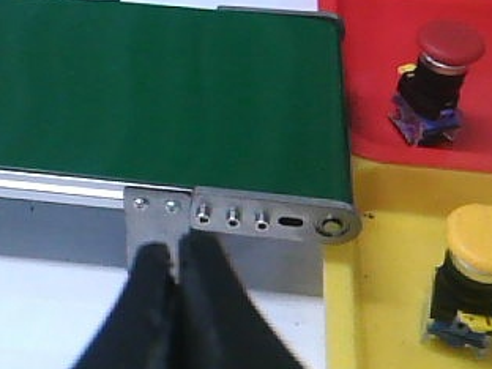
Operator: The gripper's maximum opening is 2 cm. Is the red button at pixel x=450, y=43 too wide to go between the fingers?
Robot: yes
Operator: Assuming the yellow button at pixel x=488, y=237 stays put, should the red button at pixel x=450, y=43 be carried down or up in the picture to reach it?
Robot: down
